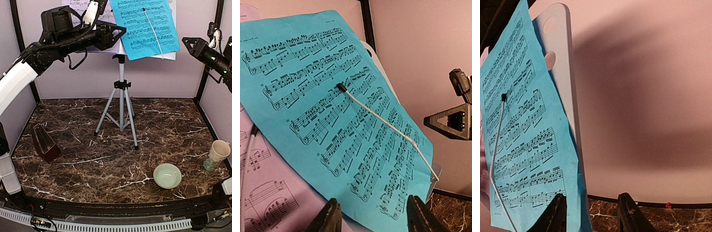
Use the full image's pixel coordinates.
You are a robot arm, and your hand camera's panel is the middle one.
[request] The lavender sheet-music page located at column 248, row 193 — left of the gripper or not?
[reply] yes
